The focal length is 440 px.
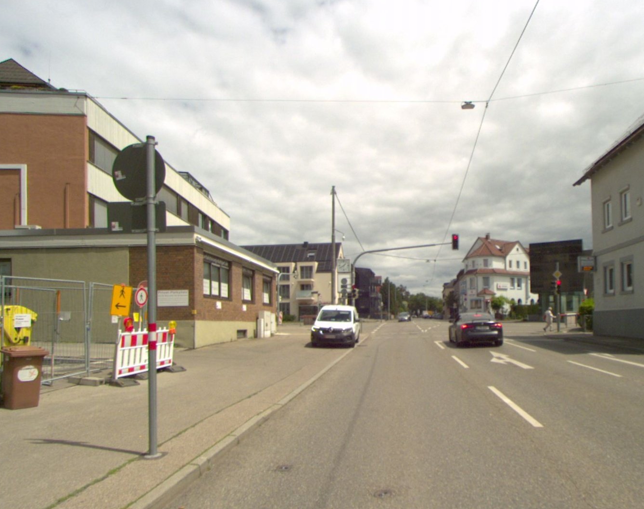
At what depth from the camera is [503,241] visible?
7157 cm

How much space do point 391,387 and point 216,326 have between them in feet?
37.5

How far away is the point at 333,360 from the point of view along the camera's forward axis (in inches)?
563

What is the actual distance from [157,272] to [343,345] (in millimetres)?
7563

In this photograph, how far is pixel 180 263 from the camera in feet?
57.4

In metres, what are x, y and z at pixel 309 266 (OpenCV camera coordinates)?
(-1.33, 2.18, 68.47)

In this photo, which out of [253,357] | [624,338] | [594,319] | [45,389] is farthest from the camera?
[594,319]

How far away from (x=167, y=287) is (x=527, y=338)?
16.7m

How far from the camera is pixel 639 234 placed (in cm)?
1655

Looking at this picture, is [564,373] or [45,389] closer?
[45,389]

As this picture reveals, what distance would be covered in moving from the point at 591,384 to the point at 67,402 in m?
9.95

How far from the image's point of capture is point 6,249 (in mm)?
18801

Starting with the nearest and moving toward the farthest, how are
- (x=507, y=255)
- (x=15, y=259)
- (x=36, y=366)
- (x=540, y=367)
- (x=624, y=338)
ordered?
(x=36, y=366), (x=540, y=367), (x=624, y=338), (x=15, y=259), (x=507, y=255)

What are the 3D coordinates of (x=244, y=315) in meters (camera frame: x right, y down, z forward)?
(-3.58, 3.11, 22.09)

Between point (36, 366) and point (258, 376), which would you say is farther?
point (258, 376)

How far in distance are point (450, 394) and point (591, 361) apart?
22.0ft

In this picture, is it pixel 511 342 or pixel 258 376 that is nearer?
pixel 258 376

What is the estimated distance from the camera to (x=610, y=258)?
19.0m

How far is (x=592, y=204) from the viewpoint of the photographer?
68.7 feet

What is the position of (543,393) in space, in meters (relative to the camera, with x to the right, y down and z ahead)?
(4.17, 2.58, 7.39)

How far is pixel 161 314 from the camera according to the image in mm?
17355

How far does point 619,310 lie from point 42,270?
78.4 feet

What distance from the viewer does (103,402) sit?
27.0ft
